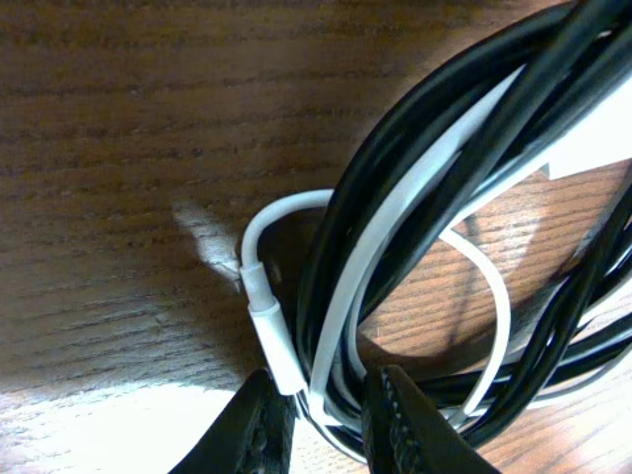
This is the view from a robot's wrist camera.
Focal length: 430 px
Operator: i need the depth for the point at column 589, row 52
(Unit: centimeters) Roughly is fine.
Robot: 6 centimeters
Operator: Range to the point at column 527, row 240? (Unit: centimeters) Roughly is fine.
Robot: 11 centimeters
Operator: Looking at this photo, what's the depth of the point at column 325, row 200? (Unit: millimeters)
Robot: 76 millimeters
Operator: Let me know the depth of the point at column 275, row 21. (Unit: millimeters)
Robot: 62 millimeters
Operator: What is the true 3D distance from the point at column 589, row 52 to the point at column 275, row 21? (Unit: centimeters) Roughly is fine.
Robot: 5 centimeters
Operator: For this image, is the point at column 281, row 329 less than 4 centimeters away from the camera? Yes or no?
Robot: no
